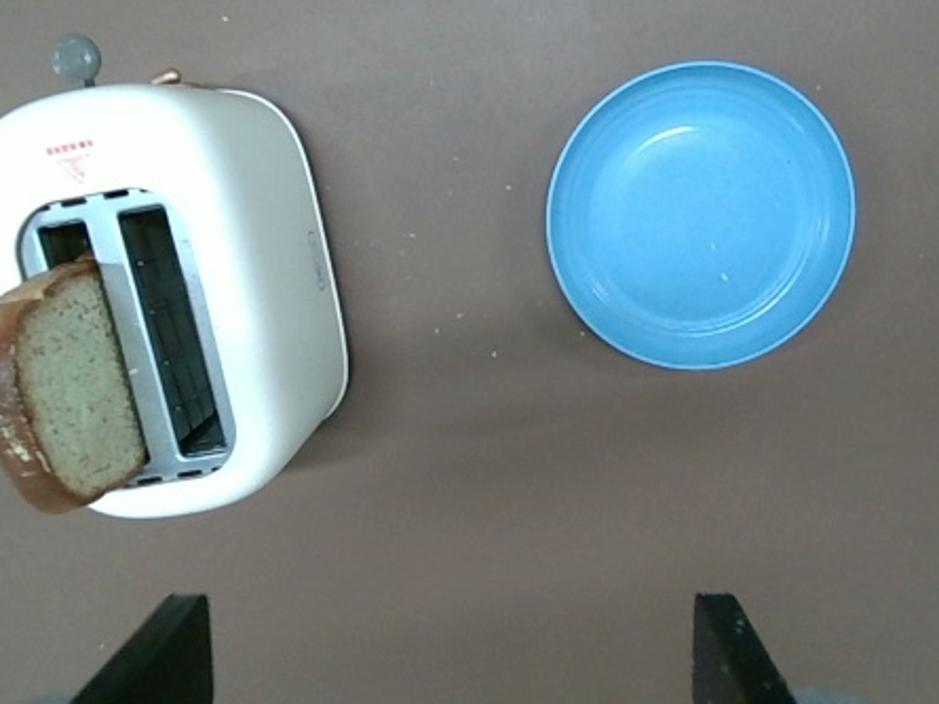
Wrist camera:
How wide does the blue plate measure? Just about 197 mm.
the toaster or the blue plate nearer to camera It looks like the toaster is nearer.
